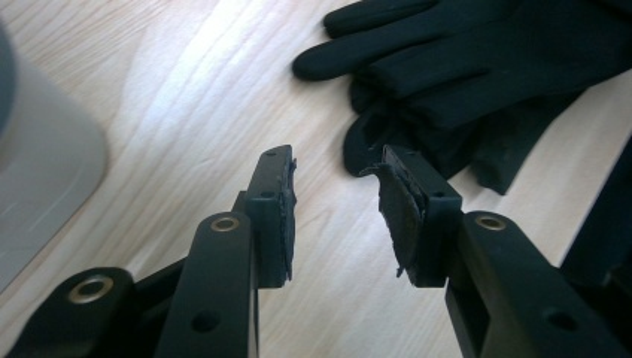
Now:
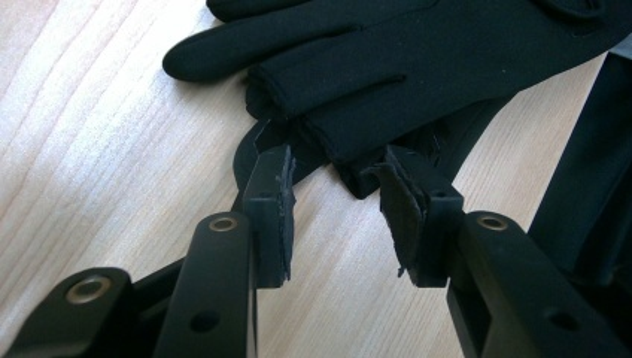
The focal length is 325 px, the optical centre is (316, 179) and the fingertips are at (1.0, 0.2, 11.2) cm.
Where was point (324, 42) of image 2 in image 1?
[420, 46]
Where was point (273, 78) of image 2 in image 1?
[384, 71]
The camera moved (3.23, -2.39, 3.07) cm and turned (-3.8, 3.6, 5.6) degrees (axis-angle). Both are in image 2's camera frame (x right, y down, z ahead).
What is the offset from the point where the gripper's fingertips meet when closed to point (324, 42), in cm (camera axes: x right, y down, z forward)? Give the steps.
Same point in image 1: (420, 46)
Lens distortion: small
Corrected for the turn = (420, 46) rotated by (3.8, -3.6, -5.6) degrees = (386, 14)
Parallax in x = 386 - 324 = 62 px
Pixels from centre = 386 - 316 = 70 px
Depth = (focal length × move right - pixels from centre × move ahead) / parallax = (325 × 3.23 - 70 × 3.07) / 62 = (1049.75 - 214.9) / 62 = 834.85 / 62 = 13.5 cm
Right of the camera = (x - centre x) × depth / focal length = (324 - 316) × 13.5 / 325 = 0.3 cm
Down from the camera = (y - centre y) × depth / focal length = (42 - 179) × 13.5 / 325 = -5.7 cm
Offset = (right, down, depth) - fingertips = (0.3, -5.7, 13.5) - (1.0, 0.2, 11.2) = (-0.7, -5.9, 2.3) cm
Between the fingers? no
